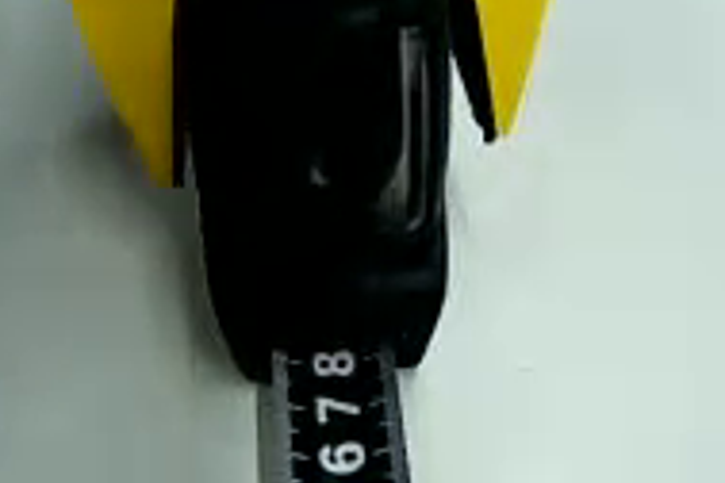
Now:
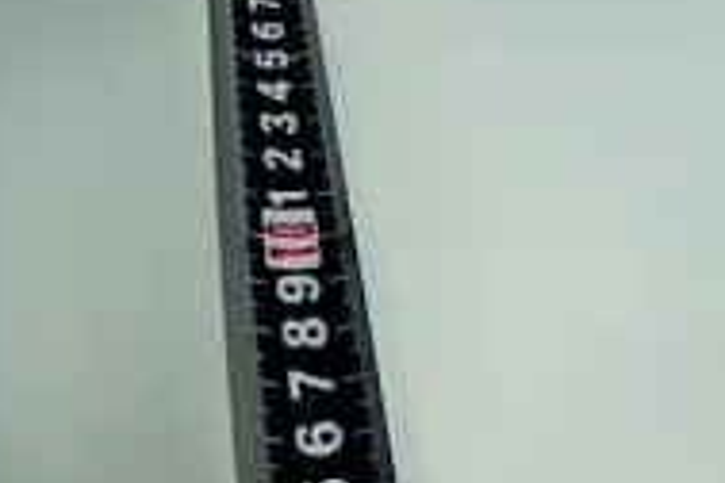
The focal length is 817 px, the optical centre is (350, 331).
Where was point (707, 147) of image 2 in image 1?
out of view
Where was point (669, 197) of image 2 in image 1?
out of view
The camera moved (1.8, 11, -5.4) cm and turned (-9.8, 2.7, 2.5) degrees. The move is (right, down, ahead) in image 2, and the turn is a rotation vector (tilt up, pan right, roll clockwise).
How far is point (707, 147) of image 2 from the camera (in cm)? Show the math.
Match in image 1: out of view, so can't triangulate
Estimated depth ≈ 17.6 cm
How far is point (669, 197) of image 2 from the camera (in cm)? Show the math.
Match in image 1: out of view, so can't triangulate
Estimated depth ≈ 17.0 cm
